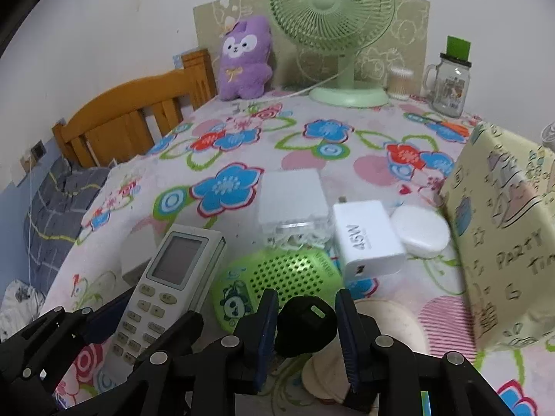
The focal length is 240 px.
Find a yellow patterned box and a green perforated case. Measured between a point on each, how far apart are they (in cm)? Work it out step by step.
Yellow patterned box: at (501, 225), depth ~ 11.0 cm
Green perforated case: at (304, 271), depth ~ 16.7 cm
Offset in the image plane ~ 12.6 cm
Depth offset = 16.7 - 11.0 = 5.7 cm
Total distance = sqrt(offset in the image plane**2 + depth offset**2) = sqrt(12.6**2 + 5.7**2) = 13.8 cm
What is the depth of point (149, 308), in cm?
11.3
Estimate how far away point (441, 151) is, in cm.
29.0
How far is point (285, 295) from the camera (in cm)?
15.4
